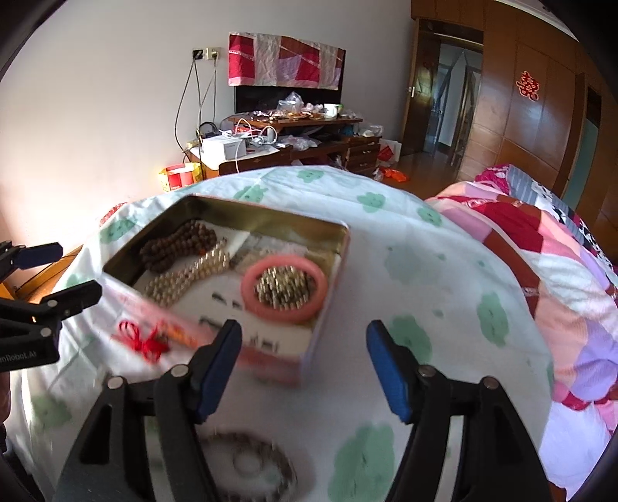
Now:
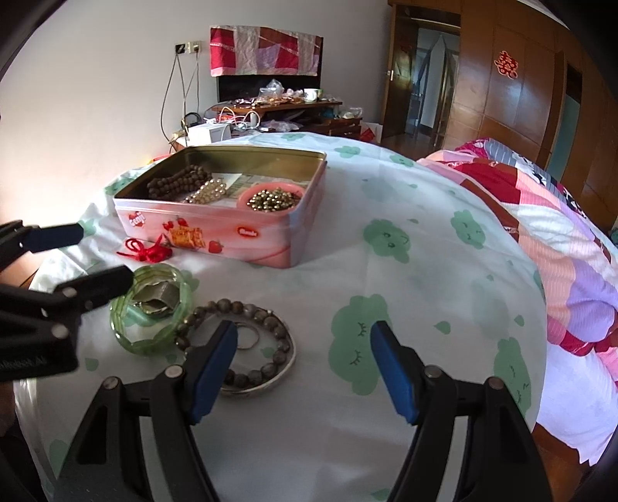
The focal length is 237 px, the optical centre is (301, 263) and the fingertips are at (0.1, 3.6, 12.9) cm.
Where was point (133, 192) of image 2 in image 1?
[123, 261]
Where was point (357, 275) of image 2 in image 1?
[369, 398]
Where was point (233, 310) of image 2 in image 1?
[236, 440]
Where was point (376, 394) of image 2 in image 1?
out of view
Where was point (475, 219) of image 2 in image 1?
[502, 305]
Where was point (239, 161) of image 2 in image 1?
[247, 216]
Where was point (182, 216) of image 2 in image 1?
[177, 319]
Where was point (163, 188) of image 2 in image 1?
[158, 254]
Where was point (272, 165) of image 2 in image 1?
[284, 227]
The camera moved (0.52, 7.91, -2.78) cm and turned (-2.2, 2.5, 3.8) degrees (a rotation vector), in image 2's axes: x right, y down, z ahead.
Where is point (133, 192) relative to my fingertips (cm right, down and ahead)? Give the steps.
Match in image 1: (123, 261)
Lens distortion: too large to triangulate
Depth by eye ≈ 20.7 cm
Right of the camera ≈ -18.9 cm
Down from the camera ≈ -7.9 cm
From the fingertips = (right, down, depth) − fingertips = (-18.9, -7.9, 20.7) − (0.1, 3.6, 12.9) = (-19.0, -11.5, 7.8) cm
Would the fingertips close on that exact spot? no
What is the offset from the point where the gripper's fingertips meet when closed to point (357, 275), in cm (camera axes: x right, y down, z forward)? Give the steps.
Match in image 1: (369, 398)
Lens distortion: too large to triangulate
Depth by eye ≈ 17.7 cm
Right of the camera = (x − centre x) × depth ÷ focal length = (357 − 301) × 17.7 ÷ 237 = 4.2 cm
Down from the camera = (y − centre y) × depth ÷ focal length = (275 − 263) × 17.7 ÷ 237 = 0.9 cm
From the fingertips = (right, down, depth) − fingertips = (4.2, 0.9, 17.7) − (0.1, 3.6, 12.9) = (4.1, -2.7, 4.8) cm
Would the fingertips close on that exact spot? no
